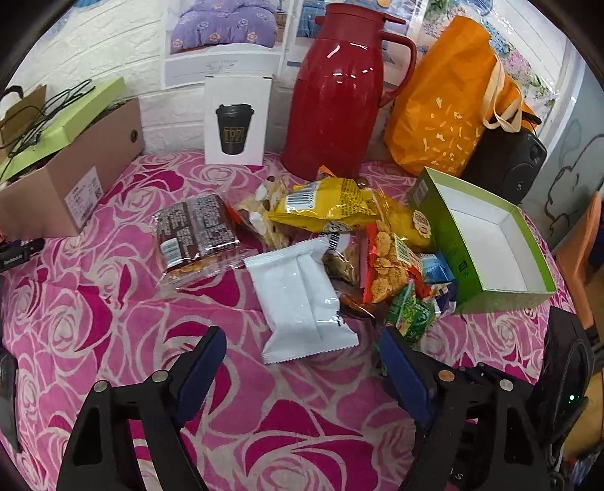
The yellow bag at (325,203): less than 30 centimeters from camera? Yes.
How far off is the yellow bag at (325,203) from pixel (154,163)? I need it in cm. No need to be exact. 32 centimeters.
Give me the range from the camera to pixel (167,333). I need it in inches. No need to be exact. 7 inches.
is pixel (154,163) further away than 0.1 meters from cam Yes.
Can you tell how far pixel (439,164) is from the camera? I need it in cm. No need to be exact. 36 centimeters.
